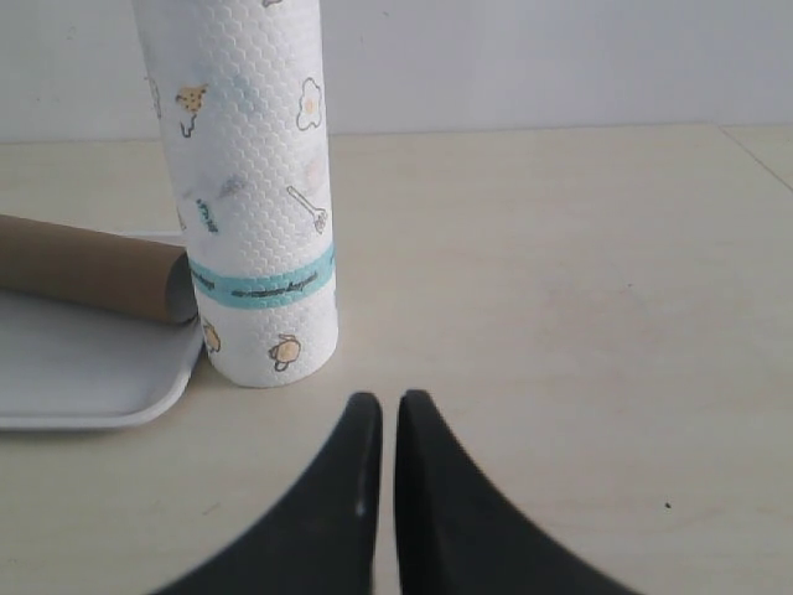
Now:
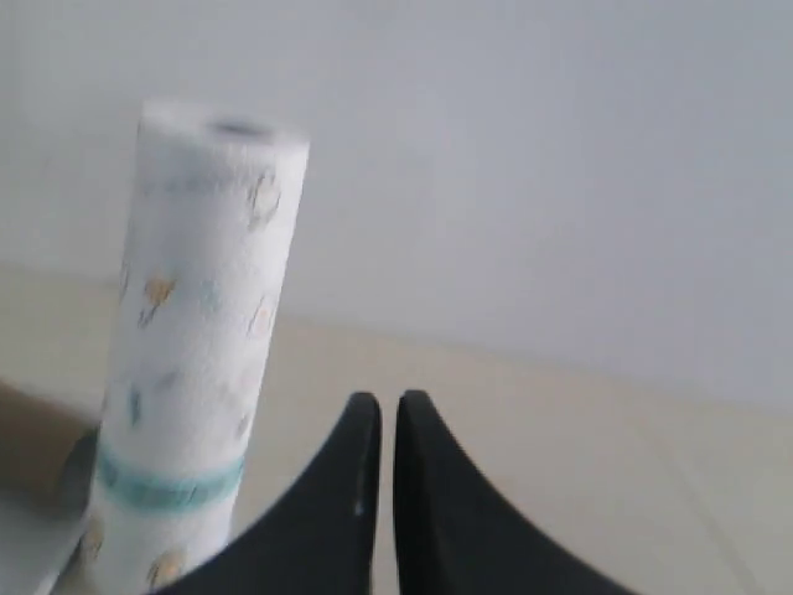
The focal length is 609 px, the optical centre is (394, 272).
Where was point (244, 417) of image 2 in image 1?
[321, 210]
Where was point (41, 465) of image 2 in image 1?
[149, 290]
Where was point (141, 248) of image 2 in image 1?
[162, 52]
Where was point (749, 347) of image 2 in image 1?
out of view
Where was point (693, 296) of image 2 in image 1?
out of view
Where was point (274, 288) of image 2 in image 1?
[310, 71]
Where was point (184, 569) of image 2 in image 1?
[297, 355]
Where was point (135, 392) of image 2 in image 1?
[205, 205]
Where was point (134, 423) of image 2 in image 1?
[213, 234]
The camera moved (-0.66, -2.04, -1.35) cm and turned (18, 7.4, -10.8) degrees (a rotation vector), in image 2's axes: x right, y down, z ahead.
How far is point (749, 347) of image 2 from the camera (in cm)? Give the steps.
In image 1: out of view, so can't triangulate
Depth by eye ≈ 75.6 cm
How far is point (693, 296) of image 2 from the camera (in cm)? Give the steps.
In image 1: out of view, so can't triangulate
Depth by eye ≈ 72.8 cm
